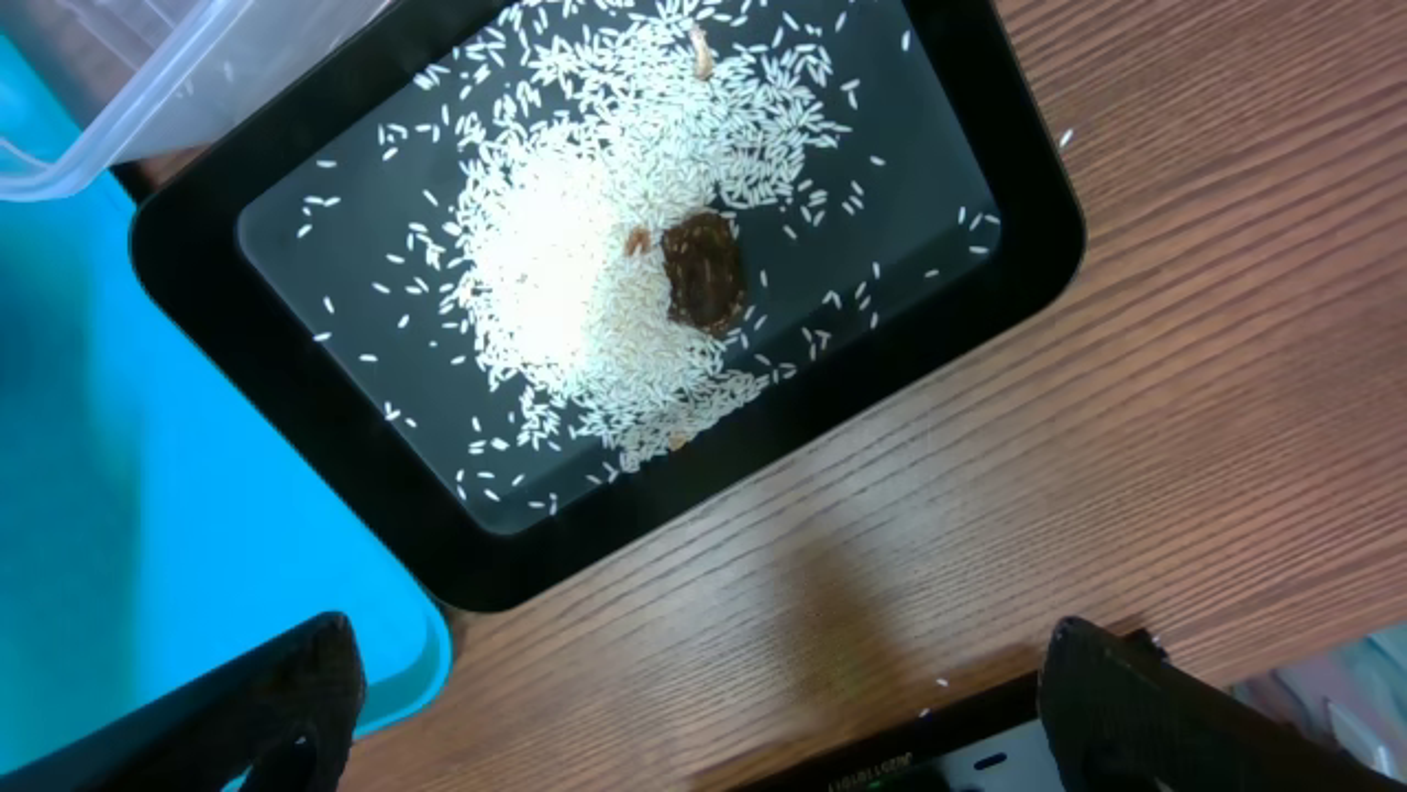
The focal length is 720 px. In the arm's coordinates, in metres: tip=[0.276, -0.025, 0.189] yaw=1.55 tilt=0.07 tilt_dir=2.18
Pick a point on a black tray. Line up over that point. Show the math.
Black tray: at (486, 553)
Going straight down, the gripper lands at: (673, 300)
Error right in the image ≈ -0.082 m
Error up in the image ≈ -0.112 m
Image right, in the arm's axes = (cos(yaw), sin(yaw)) = (cos(1.55), sin(1.55)) = (0.021, 1.000)
Image up, in the arm's axes = (-sin(yaw), cos(yaw)) = (-1.000, 0.021)
Move = error right × image right + error up × image up = -0.082 × (0.021, 1.000) + (-0.112) × (-1.000, 0.021) = (0.110, -0.084) m
New position = tip + move = (0.276, -0.025) + (0.110, -0.084) = (0.386, -0.109) m
Length of the move = √(0.110² + (-0.084)²) = 0.138 m
Lined up before moving (within 0.02 m)? 0.138 ≥ 0.02, so no
